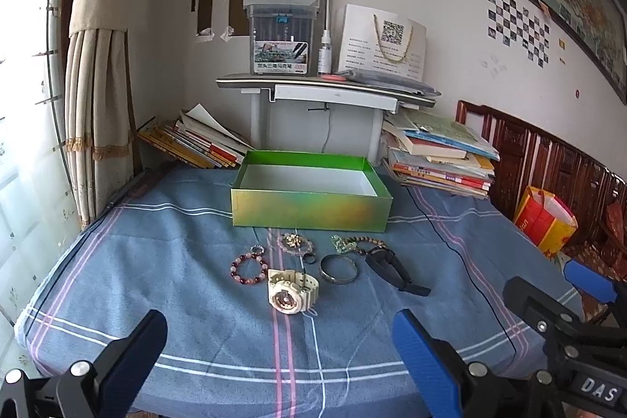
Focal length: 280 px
(1) Looking at this photo, is the green box or the cream watch farther from where the picture was taken?
1. the cream watch
2. the green box
Solution: 2
(2) Edge to edge, how wide is the cream watch?
1. 242mm
2. 121mm
3. 60mm
4. 485mm
Solution: 3
(3) Length of the straight line joining the green box at (274, 202) and the cream watch at (291, 291)?
1. 695mm
2. 183mm
3. 357mm
Solution: 2
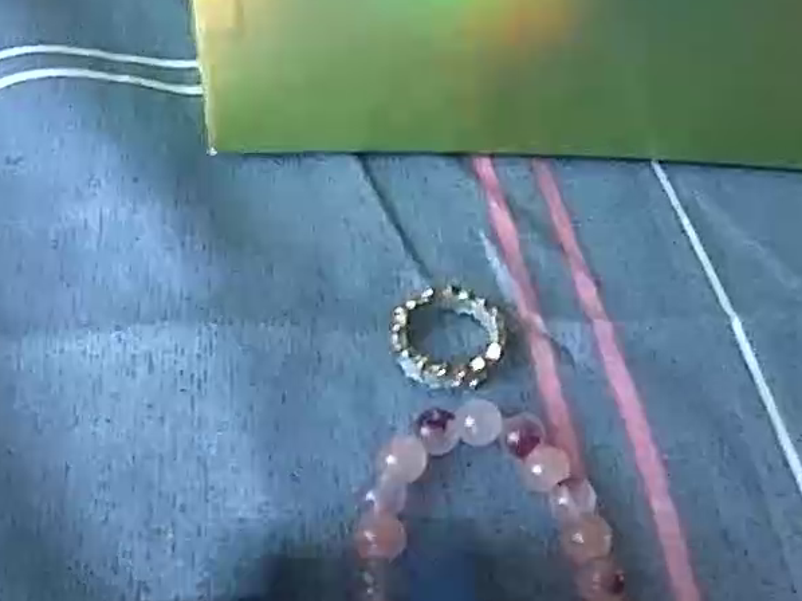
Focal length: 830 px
(4) Edge to edge, how wide is the jewelry at (431, 372)?
1. 5mm
2. 22mm
3. 10mm
4. 48mm
Solution: 2
